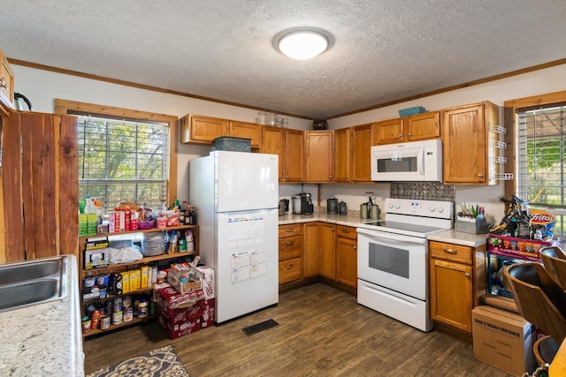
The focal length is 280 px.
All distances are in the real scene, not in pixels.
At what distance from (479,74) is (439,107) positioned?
1.69 ft

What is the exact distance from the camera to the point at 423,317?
2635 mm

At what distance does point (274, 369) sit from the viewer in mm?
2135

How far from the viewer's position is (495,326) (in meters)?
2.12

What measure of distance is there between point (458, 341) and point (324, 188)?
8.77 ft

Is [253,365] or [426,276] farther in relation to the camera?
[426,276]

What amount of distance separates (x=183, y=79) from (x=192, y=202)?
1333 mm

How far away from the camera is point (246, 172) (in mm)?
2963

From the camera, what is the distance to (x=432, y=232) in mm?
2732

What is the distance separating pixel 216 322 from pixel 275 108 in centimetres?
283

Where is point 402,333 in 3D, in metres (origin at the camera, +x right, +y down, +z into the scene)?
(1.11, 1.34, 2.63)

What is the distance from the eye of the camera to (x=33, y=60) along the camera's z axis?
8.09 feet

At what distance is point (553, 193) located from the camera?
254 centimetres

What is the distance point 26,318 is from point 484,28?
9.83 ft

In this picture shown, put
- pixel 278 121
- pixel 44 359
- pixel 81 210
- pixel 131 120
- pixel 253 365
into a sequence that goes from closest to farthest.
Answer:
pixel 44 359, pixel 253 365, pixel 81 210, pixel 131 120, pixel 278 121

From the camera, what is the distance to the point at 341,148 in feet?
13.1

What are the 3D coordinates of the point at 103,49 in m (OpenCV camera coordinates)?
(-1.42, -1.10, 2.25)

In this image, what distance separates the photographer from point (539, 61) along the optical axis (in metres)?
2.46

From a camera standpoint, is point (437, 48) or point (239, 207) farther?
point (239, 207)

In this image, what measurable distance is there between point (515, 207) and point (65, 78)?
4.26 meters

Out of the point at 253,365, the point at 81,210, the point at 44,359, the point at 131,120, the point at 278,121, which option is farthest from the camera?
the point at 278,121

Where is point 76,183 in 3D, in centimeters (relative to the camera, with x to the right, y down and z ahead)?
(-148, -4, 204)

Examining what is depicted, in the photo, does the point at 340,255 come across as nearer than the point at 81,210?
No
